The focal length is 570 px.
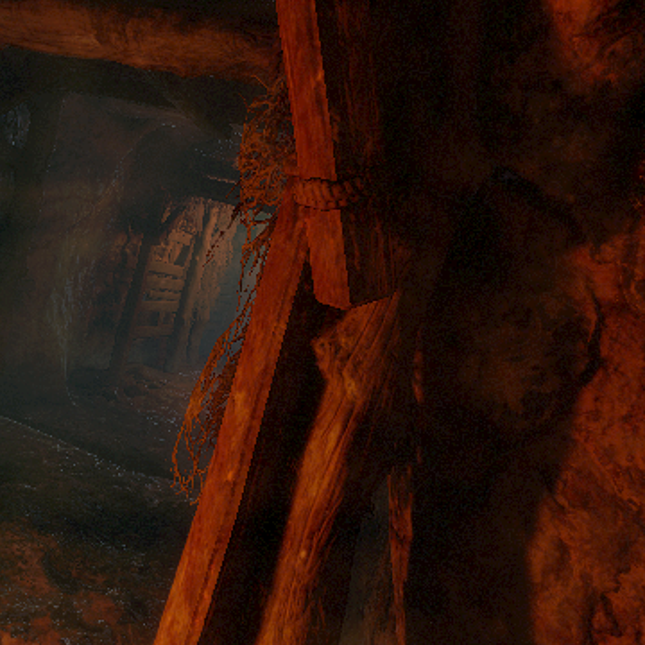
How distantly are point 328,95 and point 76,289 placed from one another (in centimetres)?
858

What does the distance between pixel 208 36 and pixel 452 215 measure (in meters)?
2.09

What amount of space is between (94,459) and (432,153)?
6.19 meters

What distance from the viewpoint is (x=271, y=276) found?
5.54 feet

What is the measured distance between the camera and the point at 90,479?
238 inches

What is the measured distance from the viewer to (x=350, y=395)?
1657 mm

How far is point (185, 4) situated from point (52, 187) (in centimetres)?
480

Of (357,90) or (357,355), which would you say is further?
(357,355)

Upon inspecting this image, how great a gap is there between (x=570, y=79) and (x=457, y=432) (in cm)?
122

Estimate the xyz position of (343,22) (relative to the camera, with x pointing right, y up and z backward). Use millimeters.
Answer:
(45, 729, -1366)

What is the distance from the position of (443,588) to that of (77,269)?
793cm

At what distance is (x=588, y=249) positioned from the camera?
1937 mm

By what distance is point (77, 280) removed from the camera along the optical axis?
8848mm

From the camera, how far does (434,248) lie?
167 cm

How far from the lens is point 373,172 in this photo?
1434mm

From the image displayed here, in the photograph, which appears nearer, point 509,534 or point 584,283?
point 584,283

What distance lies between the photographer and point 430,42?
165 cm

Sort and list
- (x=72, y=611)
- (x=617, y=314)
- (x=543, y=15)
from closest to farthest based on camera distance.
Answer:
(x=543, y=15), (x=617, y=314), (x=72, y=611)

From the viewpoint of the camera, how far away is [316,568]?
5.59 feet

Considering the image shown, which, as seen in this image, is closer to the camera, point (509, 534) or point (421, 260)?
point (421, 260)

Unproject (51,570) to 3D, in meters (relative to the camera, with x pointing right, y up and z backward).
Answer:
(-2.12, -1.92, -4.33)

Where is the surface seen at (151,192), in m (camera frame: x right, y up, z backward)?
(-3.17, 2.39, -10.10)

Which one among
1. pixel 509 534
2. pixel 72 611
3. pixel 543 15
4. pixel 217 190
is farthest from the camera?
pixel 217 190
